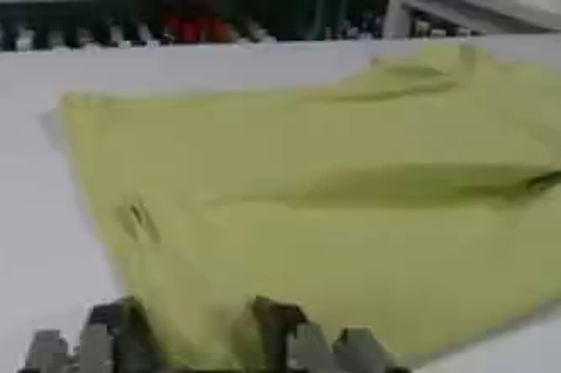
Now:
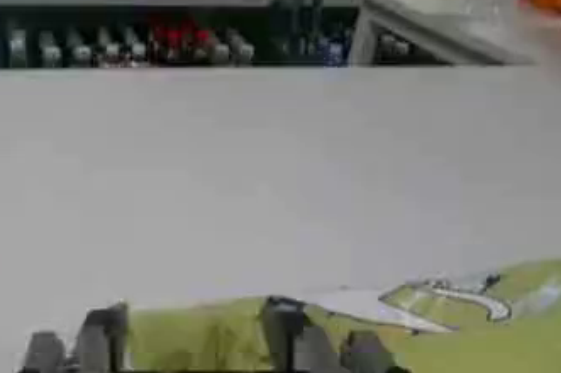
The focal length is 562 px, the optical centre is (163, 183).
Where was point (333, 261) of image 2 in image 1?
[368, 260]
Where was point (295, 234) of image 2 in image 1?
[317, 226]
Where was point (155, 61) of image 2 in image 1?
hidden
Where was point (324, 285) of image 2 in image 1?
[357, 292]
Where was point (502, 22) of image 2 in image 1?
out of view
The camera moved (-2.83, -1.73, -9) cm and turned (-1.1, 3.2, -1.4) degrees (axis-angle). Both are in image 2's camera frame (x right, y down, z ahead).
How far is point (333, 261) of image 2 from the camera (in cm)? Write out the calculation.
Match in image 1: (368, 260)
Lens distortion: small
Without the rotation = (368, 260) rotated by (1.1, -3.2, 1.4) degrees = (331, 252)
Shift in y = 252 − 261 = -9 px, too small to triangulate
Depth ≈ 37.2 cm
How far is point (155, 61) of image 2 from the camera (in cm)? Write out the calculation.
Match in image 1: hidden, so can't triangulate
Depth ≈ 140.7 cm
